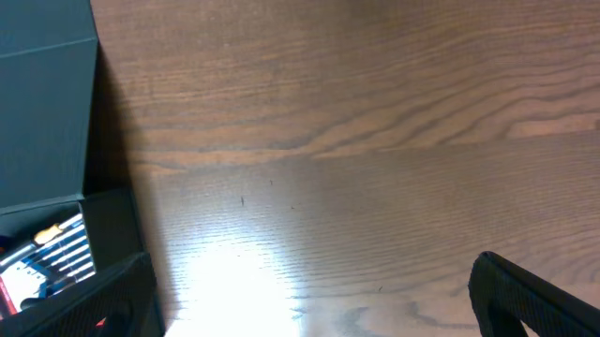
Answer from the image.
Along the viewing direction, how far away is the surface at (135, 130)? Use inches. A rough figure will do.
13
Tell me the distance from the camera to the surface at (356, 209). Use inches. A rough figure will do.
14
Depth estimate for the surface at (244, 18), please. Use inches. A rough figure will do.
13
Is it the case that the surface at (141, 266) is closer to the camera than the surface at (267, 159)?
Yep
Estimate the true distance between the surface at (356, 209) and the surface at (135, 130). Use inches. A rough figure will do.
10
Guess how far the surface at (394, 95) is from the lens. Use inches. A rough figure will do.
13
